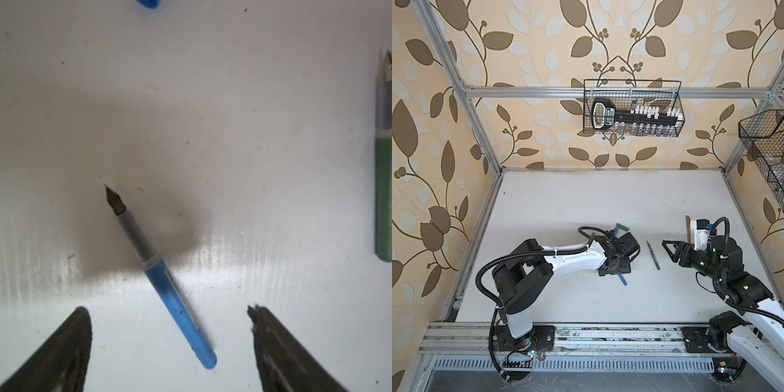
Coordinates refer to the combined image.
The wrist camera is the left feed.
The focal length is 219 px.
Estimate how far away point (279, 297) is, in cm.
14.5
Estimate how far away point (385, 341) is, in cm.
17.3
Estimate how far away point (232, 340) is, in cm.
14.6
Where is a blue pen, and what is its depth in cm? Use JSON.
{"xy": [162, 278], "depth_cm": 12.0}
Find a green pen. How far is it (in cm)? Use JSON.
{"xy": [388, 159], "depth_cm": 13.1}
